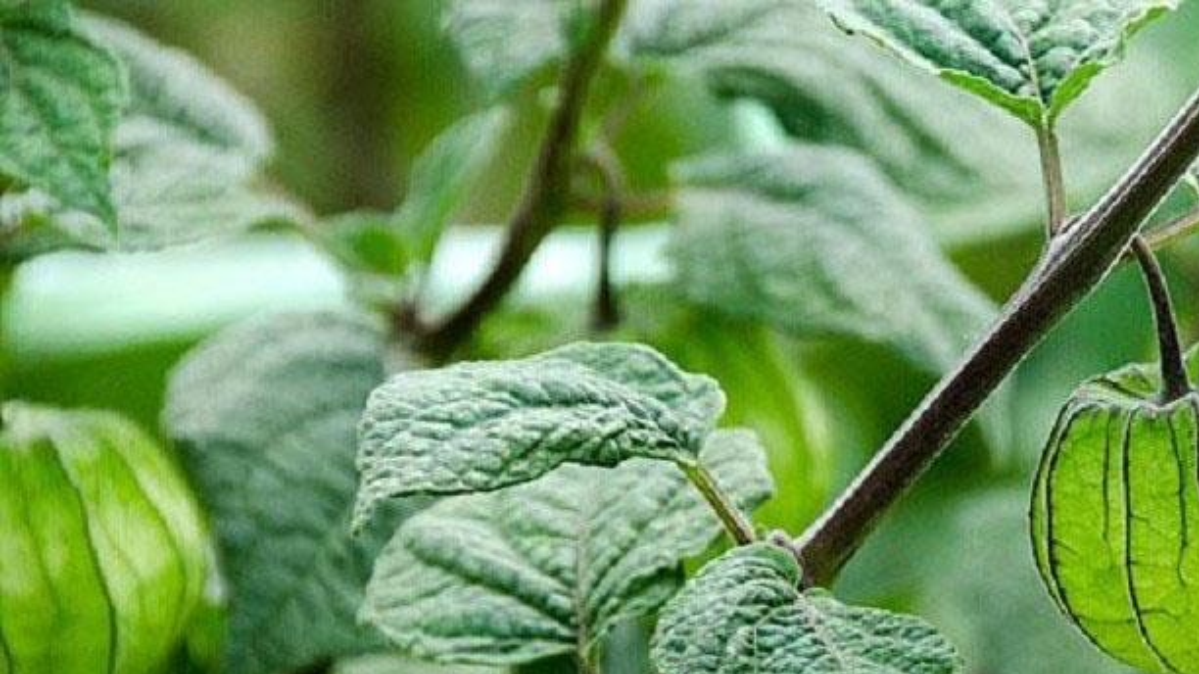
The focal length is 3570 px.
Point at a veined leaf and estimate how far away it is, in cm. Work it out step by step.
Position in the image: (553, 557)
Endpoints: (369, 620), (768, 479)
Apparent size = √((768 - 369)² + (620 - 479)²) = 423 px
Real size ≈ 4.3 cm
Depth = focal length × real size / apparent size = 3570 × 4.3 / 423 = 36.3 cm
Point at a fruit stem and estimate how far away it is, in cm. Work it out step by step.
Position in the image: (1162, 324)
Endpoints: (1139, 236), (1180, 398)
Apparent size = √((1180 - 1139)² + (398 - 236)²) = 167 px
Real size ≈ 1.5 cm
Depth = focal length × real size / apparent size = 3570 × 1.5 / 167 = 32.1 cm
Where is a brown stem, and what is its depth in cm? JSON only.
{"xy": [1041, 304], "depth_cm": 31.2}
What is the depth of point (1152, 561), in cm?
31.3
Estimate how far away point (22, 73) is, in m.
0.344
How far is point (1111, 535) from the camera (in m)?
0.313
